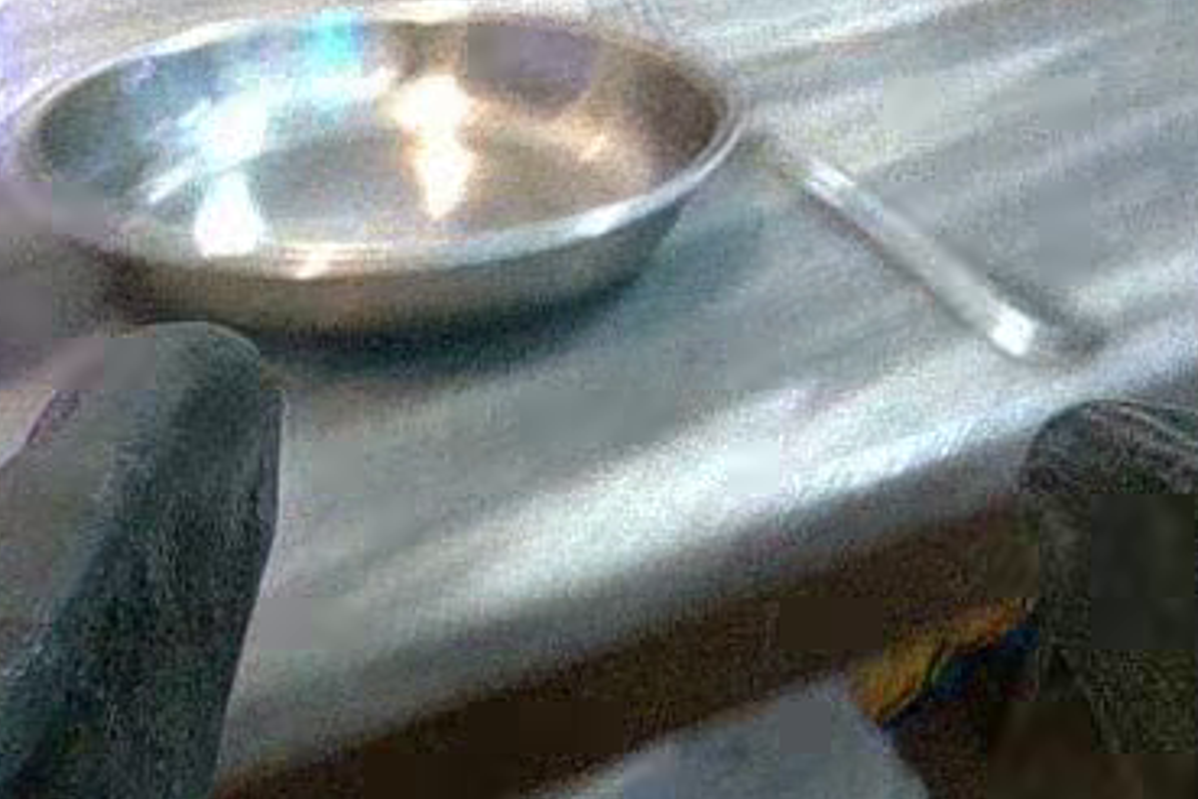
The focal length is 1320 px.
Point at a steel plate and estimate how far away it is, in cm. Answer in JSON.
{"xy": [381, 157], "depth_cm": 32.5}
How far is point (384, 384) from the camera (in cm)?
25.1
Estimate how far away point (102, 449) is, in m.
0.08
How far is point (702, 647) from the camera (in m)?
0.23
